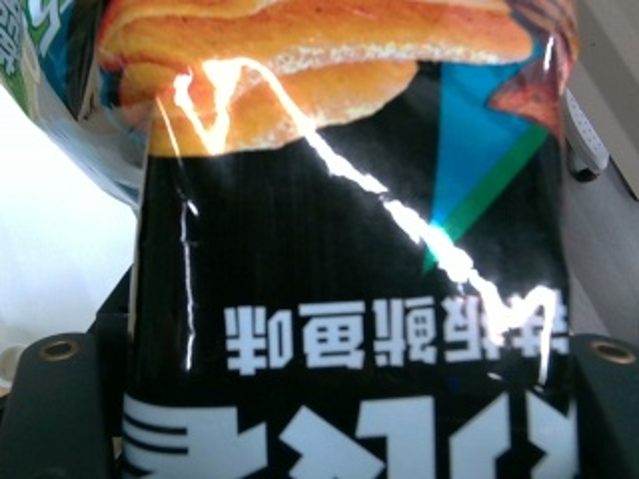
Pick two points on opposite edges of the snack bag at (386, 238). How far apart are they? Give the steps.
True size ≈ 5.9 cm
Endpoints: (139, 240), (559, 238)
Size in the image = sqrt((559 - 139)^2 + (240 - 238)^2) = 420 px
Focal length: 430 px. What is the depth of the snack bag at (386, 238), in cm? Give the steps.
Distance = focal length * true size / size in the image = 430 * 5.9 / 420 = 6.0 cm
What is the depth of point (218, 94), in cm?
5.8
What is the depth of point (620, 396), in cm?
6.5
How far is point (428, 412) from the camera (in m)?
0.060
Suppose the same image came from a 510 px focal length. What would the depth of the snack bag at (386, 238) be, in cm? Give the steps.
Distance = focal length * true size / size in the image = 510 * 5.9 / 420 = 7.2 cm
